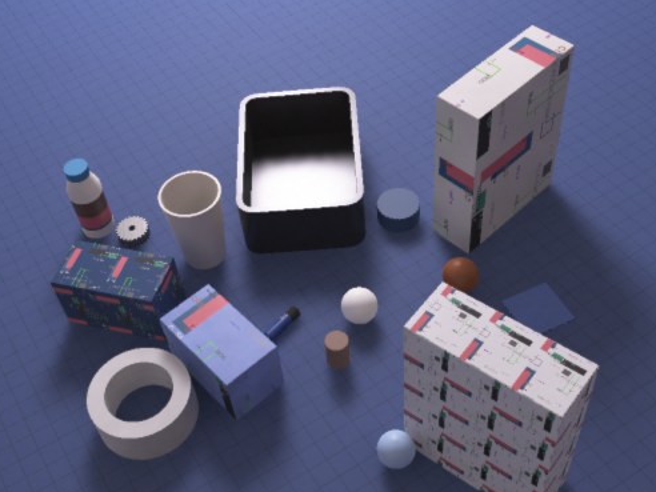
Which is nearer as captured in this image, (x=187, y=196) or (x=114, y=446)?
(x=114, y=446)

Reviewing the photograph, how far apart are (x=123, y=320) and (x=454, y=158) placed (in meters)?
0.429

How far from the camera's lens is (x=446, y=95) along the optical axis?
0.983 m

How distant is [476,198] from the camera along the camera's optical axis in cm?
105.2

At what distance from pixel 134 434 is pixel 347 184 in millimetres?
455

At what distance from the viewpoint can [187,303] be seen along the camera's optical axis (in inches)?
39.69

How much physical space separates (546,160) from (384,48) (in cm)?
37.7

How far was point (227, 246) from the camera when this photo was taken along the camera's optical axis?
3.802 feet

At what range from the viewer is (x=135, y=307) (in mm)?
1024

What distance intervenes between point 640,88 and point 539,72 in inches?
14.55

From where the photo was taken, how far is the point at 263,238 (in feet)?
3.684

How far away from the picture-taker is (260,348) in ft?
3.153

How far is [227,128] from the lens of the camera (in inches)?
51.43

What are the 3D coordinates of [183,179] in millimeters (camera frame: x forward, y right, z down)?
(1096, -177, -81)

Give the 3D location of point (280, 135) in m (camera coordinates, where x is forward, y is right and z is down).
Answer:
(1.279, -0.068, -0.157)
